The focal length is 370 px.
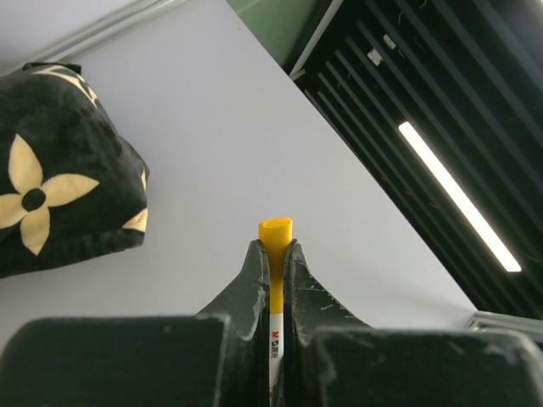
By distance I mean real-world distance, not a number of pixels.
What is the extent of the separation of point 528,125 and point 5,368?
2.129 meters

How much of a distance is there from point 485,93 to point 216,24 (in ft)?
5.247

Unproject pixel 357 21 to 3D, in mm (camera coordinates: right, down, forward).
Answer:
(498, -1053, 2098)

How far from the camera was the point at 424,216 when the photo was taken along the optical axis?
2.693 metres

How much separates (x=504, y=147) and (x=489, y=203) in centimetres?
38.1

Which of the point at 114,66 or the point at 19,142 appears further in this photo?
the point at 114,66

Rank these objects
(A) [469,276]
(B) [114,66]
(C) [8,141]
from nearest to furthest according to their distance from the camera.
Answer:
1. (C) [8,141]
2. (B) [114,66]
3. (A) [469,276]

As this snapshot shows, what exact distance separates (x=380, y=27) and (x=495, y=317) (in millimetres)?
1768

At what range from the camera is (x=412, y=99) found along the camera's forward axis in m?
2.166

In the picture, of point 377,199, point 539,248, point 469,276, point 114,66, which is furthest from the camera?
point 469,276

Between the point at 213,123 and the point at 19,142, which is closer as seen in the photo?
the point at 19,142

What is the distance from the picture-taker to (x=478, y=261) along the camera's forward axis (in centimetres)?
254.6

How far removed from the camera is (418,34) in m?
1.897

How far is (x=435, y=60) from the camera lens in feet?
6.461

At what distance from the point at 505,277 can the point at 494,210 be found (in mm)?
564

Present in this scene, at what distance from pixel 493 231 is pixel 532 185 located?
1.373 feet

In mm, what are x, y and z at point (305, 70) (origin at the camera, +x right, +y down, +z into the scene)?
(243, -959, 2640)

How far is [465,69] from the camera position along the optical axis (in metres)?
1.835

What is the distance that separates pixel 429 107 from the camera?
6.875ft

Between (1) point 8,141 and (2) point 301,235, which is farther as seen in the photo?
(2) point 301,235

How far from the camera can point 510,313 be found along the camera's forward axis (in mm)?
2609

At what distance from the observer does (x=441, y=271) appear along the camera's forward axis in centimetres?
85.2

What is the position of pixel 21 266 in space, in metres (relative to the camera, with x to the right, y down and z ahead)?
(-0.360, 0.091, 0.529)
